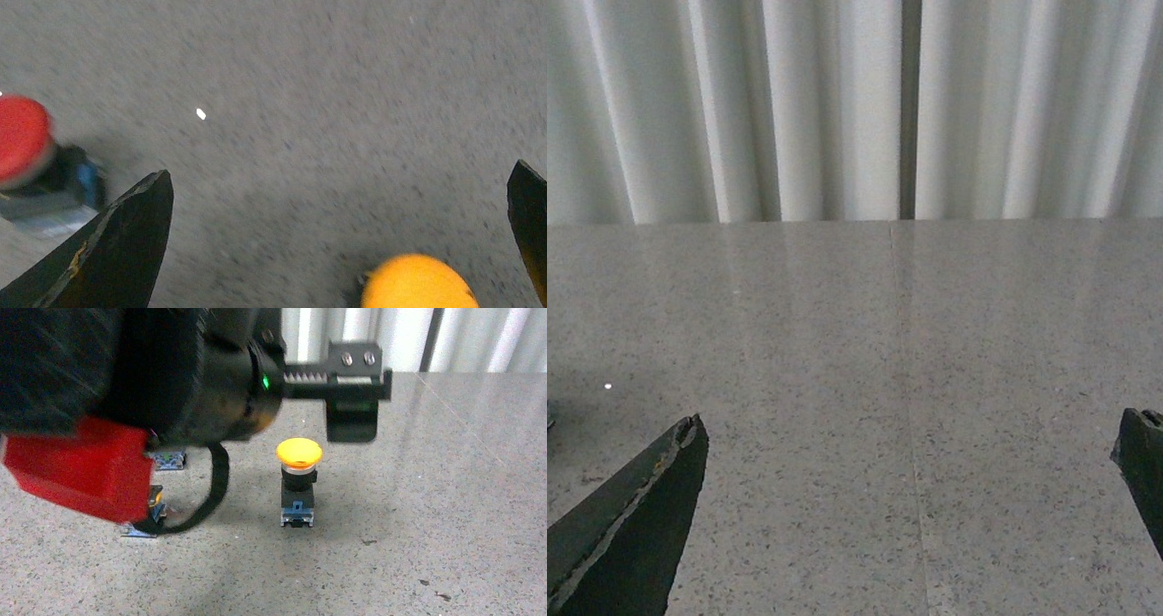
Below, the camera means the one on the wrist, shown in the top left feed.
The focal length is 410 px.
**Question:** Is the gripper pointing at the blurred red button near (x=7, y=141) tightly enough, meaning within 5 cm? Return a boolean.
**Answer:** false

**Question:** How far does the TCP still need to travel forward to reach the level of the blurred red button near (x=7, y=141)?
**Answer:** roughly 4.1 cm

